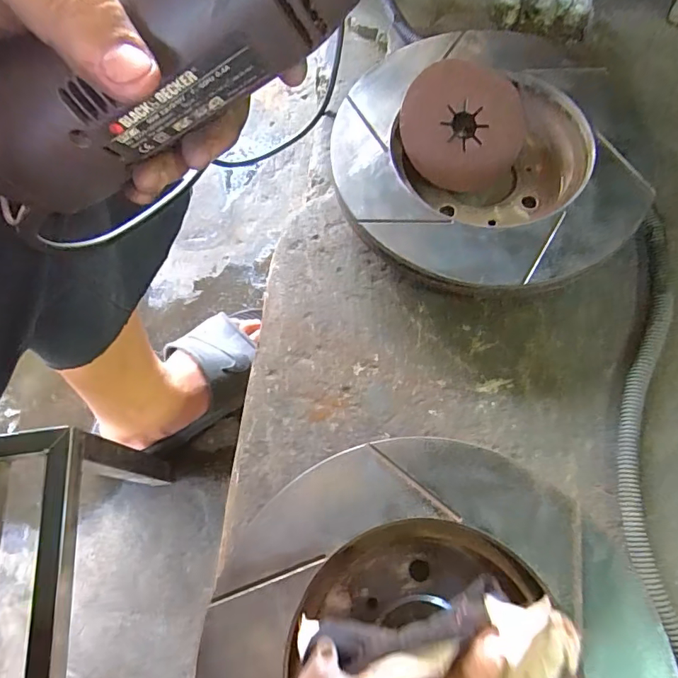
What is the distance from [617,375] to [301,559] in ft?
0.870

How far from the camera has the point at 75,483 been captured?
1.281 feet

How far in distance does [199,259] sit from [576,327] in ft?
1.685

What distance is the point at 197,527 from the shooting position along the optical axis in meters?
0.556

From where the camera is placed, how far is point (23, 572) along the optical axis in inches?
21.59

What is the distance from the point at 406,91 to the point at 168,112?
0.305m

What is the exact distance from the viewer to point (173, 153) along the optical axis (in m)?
0.178

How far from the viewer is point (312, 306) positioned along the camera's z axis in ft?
1.296

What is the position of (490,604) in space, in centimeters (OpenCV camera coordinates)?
(7.4, 13.0, 23.4)

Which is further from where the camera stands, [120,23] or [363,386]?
[363,386]

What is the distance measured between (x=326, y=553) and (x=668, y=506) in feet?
0.779

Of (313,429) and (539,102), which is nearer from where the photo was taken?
(313,429)

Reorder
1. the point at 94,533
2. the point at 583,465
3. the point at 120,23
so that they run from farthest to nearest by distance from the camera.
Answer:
1. the point at 94,533
2. the point at 583,465
3. the point at 120,23

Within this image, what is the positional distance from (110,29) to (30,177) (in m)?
0.078

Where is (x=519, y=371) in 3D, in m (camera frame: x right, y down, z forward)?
(0.138, 0.025, 0.364)

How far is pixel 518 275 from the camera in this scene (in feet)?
1.117

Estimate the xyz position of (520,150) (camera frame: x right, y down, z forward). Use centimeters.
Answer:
(16.2, -16.9, 42.6)

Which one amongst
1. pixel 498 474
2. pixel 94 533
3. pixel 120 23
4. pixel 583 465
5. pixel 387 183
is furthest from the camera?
pixel 94 533

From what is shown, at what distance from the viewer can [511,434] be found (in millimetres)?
345

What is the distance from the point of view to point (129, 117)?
152 millimetres

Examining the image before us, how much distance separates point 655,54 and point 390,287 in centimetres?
37.4

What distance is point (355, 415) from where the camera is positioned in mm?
358

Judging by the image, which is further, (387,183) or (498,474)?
(387,183)
